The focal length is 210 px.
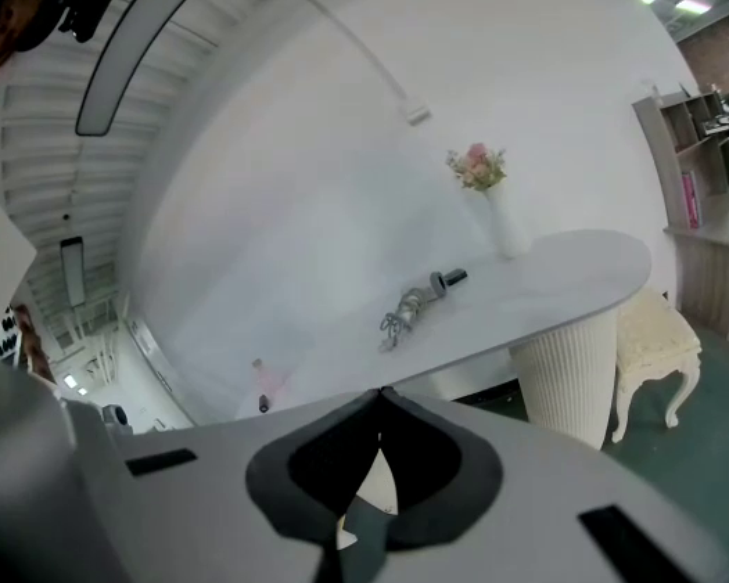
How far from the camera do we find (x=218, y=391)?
1620 mm

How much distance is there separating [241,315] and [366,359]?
1007mm

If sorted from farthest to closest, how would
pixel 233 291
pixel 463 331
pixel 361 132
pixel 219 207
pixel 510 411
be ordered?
pixel 233 291
pixel 219 207
pixel 510 411
pixel 361 132
pixel 463 331

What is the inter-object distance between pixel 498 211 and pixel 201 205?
1412 millimetres

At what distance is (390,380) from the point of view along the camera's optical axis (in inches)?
13.67

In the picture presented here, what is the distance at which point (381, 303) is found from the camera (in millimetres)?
797

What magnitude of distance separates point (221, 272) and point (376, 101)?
1.16 m

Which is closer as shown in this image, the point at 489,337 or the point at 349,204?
the point at 489,337

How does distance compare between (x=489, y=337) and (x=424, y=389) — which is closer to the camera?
(x=489, y=337)

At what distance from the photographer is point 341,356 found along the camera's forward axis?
559 mm

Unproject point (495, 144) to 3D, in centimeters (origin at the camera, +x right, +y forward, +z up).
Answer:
(45.4, 56.2, 52.2)

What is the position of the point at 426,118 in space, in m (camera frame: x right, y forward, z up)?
(0.210, 0.599, 0.624)

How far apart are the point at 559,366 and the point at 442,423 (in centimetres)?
47.6

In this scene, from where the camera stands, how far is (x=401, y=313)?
1.563 feet

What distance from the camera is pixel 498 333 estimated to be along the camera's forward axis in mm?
288

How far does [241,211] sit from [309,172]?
419mm

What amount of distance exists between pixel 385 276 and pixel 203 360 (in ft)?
5.67

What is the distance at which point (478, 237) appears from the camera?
2.263 ft

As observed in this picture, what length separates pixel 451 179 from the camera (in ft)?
2.14

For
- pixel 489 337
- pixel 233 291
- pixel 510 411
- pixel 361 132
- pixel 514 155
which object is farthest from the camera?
pixel 233 291

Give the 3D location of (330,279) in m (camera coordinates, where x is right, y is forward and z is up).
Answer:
(-0.149, 0.915, 0.054)

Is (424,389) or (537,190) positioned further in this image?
(424,389)

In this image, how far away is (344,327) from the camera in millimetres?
779
